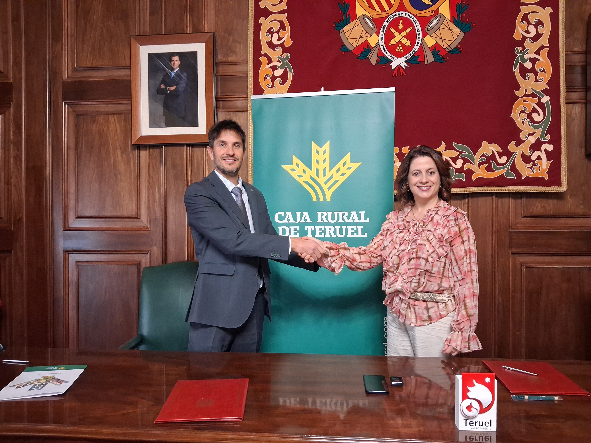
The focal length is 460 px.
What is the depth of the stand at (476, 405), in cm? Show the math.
Endpoints: (476, 373), (476, 431)
Actual size ≈ 15.9 cm
Apparent size = 431 - 373 = 58 px
Depth = focal length * actual size / apparent size = 460 * 15.9 / 58 = 126.1 cm
